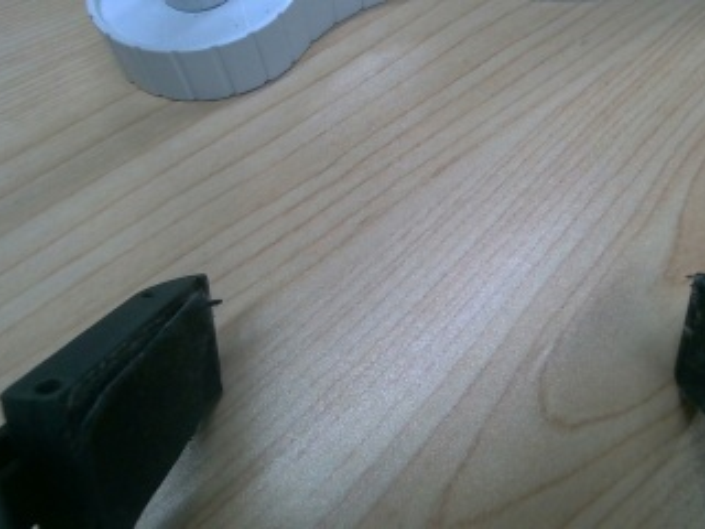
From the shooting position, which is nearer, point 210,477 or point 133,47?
point 210,477

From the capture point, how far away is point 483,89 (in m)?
0.128

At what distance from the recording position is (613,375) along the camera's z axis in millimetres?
91

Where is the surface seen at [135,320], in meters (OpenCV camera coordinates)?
(-0.030, 0.008, 0.069)

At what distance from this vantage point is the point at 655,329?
0.095 m

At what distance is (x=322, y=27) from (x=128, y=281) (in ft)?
0.290

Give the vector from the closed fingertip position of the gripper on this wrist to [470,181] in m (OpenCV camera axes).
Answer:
(0.009, -0.028, 0.003)

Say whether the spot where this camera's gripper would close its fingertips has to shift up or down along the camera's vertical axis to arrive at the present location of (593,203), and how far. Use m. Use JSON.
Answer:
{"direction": "up", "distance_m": 0.022}

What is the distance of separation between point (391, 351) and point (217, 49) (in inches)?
3.39

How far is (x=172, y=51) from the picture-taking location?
0.122 m

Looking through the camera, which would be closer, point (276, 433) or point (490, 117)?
point (276, 433)

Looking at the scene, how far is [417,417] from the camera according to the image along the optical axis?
0.091 metres

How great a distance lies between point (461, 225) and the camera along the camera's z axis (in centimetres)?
10.9

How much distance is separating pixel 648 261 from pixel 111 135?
5.37 inches

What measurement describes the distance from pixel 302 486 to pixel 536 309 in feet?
0.191

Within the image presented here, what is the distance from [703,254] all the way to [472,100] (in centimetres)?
6.8

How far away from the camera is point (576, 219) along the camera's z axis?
108 millimetres

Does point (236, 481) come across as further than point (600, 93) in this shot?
No

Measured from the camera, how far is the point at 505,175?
11.5 cm

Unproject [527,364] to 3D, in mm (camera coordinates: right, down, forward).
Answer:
(36, 20, 94)

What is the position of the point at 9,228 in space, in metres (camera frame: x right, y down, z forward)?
(-0.080, -0.009, 0.119)

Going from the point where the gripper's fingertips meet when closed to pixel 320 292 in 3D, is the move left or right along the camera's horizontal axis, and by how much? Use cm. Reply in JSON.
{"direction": "left", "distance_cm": 2.7}

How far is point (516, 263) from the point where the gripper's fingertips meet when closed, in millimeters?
20

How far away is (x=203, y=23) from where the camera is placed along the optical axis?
0.128m
